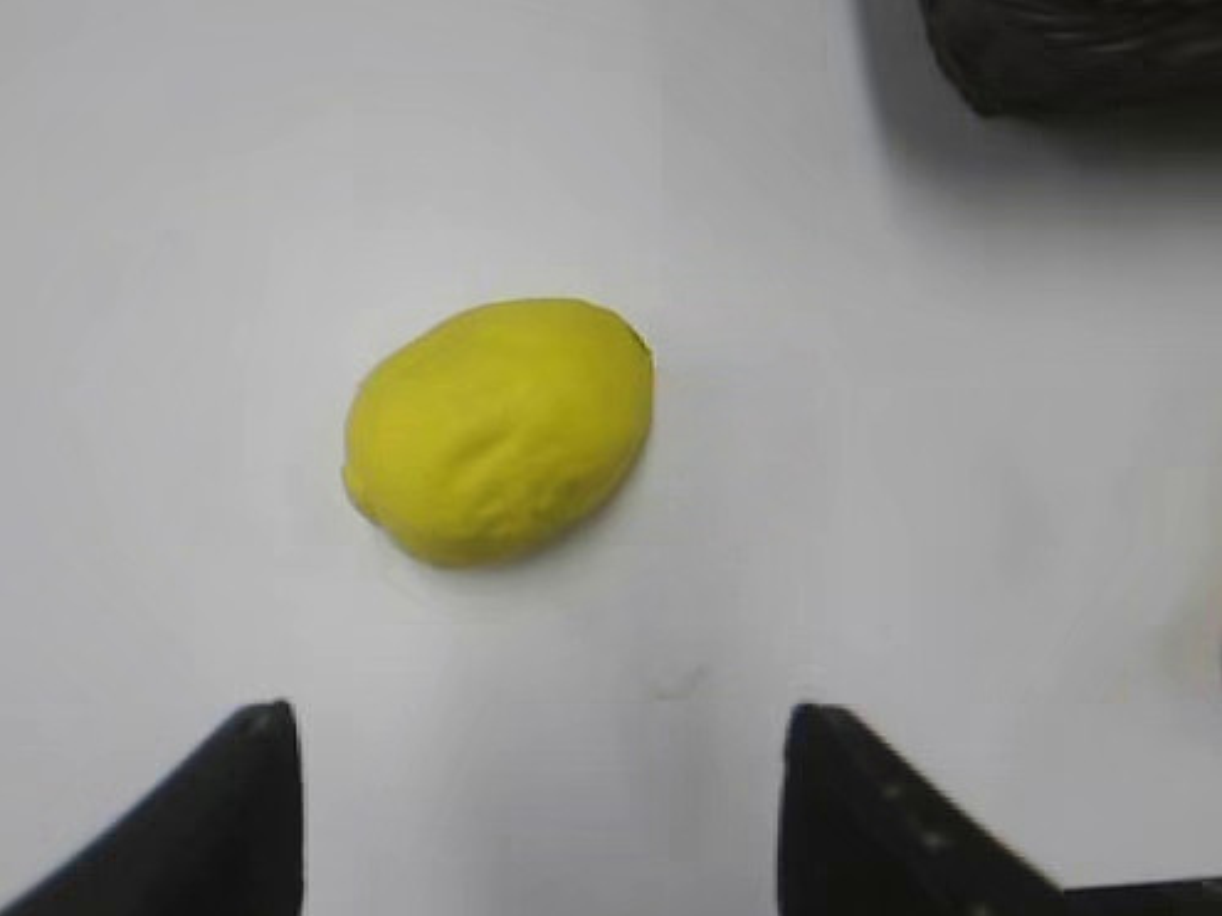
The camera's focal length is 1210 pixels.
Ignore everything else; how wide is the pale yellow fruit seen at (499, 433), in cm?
around 8.5 cm
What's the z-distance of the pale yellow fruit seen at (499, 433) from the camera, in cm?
around 29.3 cm
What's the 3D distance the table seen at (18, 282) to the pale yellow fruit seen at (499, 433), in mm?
around 170 mm
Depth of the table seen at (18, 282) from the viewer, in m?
around 0.367 m
